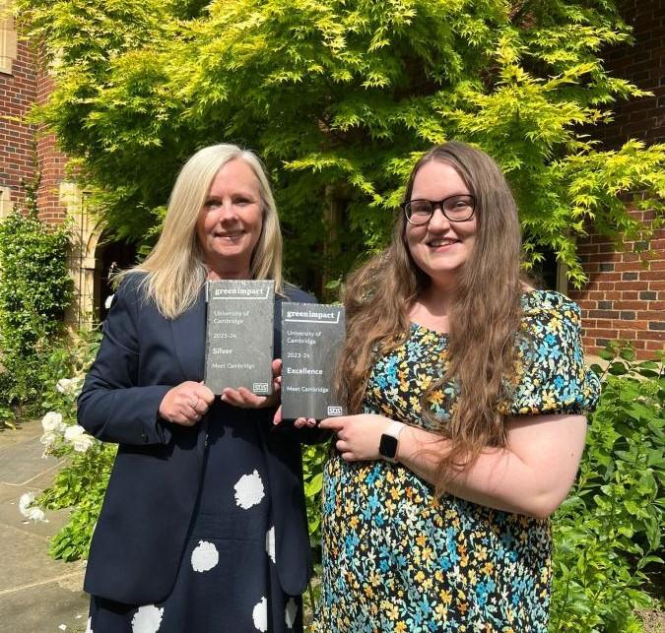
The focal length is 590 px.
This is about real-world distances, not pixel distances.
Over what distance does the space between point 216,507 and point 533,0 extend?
168 inches

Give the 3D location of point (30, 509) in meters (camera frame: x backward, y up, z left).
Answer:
(-3.62, -1.18, 1.85)

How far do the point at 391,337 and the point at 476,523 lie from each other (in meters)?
0.50

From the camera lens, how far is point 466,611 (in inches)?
55.2

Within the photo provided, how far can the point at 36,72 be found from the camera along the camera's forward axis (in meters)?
9.44

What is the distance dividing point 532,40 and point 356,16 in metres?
1.30

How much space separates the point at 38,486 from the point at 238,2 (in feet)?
14.0

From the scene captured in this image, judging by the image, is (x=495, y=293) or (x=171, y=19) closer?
(x=495, y=293)

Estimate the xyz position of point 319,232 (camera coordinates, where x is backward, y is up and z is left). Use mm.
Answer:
(-5043, 714, 109)

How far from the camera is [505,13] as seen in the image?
3990 mm

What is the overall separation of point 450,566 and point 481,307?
2.04 ft

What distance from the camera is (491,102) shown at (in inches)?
138

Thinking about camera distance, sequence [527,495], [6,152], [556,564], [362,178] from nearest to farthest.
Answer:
[527,495] < [556,564] < [362,178] < [6,152]

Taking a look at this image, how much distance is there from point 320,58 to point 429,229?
2.58 m

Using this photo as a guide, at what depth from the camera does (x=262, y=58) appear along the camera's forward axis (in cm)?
374

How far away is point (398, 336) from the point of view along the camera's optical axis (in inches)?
62.1

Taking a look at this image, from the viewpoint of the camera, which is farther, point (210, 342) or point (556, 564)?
point (556, 564)

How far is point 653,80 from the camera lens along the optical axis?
486 centimetres

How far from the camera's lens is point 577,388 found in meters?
1.32

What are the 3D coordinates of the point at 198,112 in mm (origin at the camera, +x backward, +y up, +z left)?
(-4211, 1452, 954)

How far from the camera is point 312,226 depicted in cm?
502

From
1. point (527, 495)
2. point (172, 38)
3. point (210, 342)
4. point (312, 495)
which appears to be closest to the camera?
point (527, 495)

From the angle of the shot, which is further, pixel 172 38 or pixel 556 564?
pixel 172 38
